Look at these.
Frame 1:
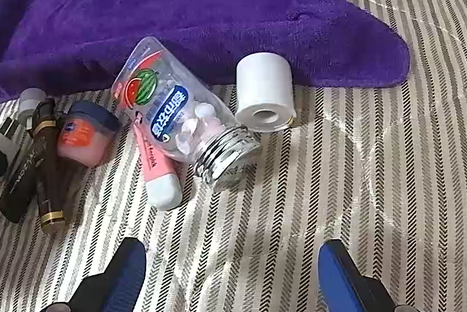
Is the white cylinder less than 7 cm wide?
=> yes
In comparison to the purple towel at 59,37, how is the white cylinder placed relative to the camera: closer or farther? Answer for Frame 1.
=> closer
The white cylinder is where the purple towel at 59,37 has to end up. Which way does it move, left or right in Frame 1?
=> right
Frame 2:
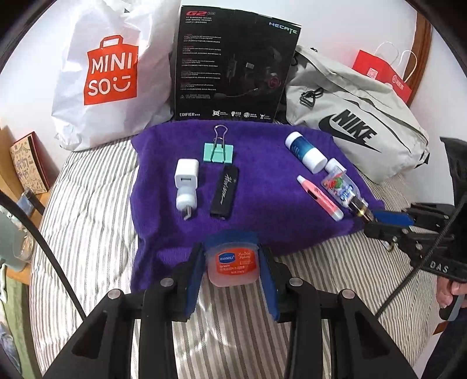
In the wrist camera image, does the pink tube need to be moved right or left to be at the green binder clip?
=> left
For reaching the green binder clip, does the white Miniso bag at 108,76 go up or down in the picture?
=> down
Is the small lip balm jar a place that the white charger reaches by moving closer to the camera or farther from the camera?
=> closer
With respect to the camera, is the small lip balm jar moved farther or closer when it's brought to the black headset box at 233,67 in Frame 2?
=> farther
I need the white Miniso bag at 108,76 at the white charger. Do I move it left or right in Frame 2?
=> right
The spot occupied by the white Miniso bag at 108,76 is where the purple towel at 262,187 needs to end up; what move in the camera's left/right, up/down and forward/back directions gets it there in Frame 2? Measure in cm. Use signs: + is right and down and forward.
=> [-21.0, -15.0, -8.7]
